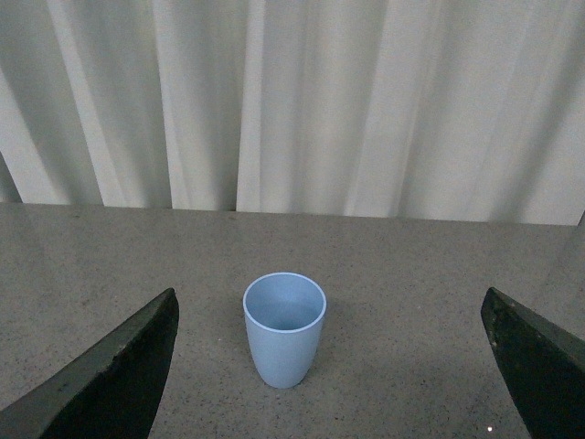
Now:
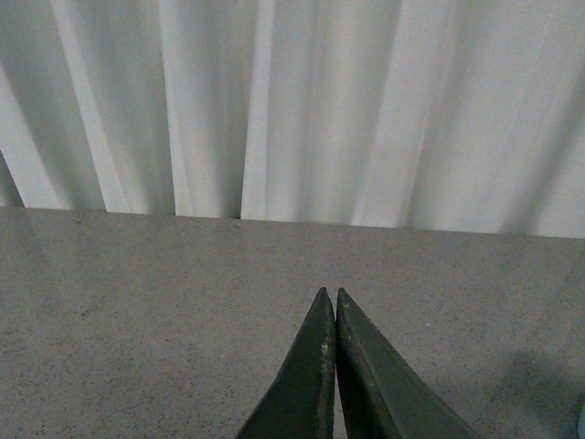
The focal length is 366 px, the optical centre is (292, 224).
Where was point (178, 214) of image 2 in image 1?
[175, 207]
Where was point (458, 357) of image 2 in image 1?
[447, 337]
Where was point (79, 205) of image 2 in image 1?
[76, 200]
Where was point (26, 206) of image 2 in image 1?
[25, 201]
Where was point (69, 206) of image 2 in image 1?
[66, 201]
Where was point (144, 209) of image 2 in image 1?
[141, 203]
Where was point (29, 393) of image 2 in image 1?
[34, 377]
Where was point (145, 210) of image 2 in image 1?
[142, 204]
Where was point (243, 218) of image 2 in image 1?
[239, 210]
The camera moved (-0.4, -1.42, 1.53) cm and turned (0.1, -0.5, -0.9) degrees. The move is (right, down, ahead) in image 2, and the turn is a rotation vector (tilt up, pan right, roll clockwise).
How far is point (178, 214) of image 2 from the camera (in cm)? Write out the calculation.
Match in image 1: (175, 207)
Lens distortion: small
Without the rotation = (175, 207) rotated by (-0.1, 0.5, 0.9) degrees = (179, 206)
Shift in y = 206 − 214 = -8 px, too small to triangulate
Depth ≈ 68.7 cm
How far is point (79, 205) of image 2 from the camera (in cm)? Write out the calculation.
Match in image 1: (76, 200)
Lens distortion: small
Without the rotation = (76, 200) rotated by (-0.1, 0.5, 0.9) degrees = (81, 197)
Shift in y = 197 − 205 = -8 px, too small to triangulate
Depth ≈ 71.3 cm
